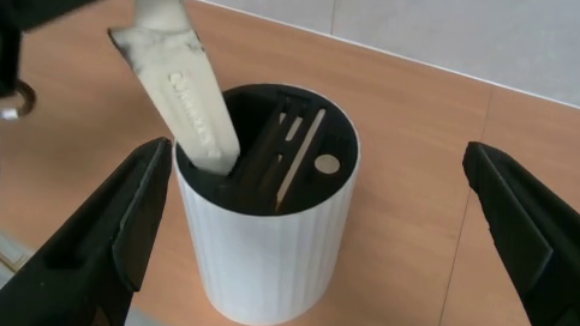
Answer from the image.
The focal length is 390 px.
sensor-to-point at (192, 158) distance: 29.2 cm
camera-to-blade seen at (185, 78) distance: 24.6 cm
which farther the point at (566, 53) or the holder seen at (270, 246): The point at (566, 53)
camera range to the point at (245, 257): 30.5 cm
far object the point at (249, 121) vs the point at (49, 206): The point at (49, 206)
